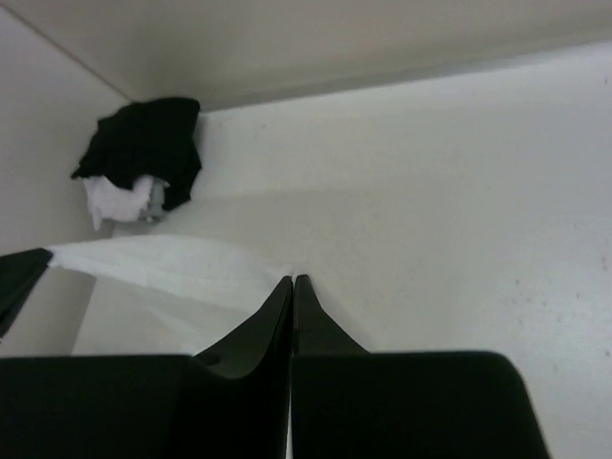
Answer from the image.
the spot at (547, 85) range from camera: 45 cm
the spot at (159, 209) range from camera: 68 cm
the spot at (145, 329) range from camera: 63 cm
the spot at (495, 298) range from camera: 41 cm
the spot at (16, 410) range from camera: 3 cm
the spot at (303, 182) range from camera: 57 cm
